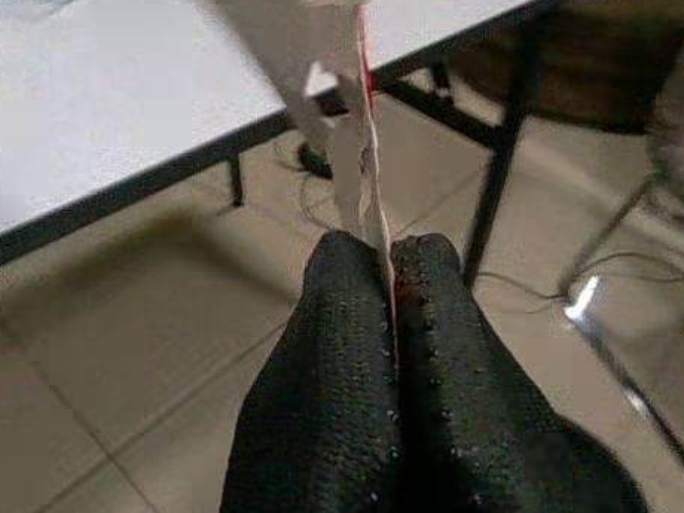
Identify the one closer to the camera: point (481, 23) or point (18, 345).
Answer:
point (481, 23)
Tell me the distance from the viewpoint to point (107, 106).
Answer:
approx. 314 millimetres
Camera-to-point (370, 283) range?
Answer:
approx. 81 millimetres
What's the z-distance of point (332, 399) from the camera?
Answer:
approx. 61 millimetres
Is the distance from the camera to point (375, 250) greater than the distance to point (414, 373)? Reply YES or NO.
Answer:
YES
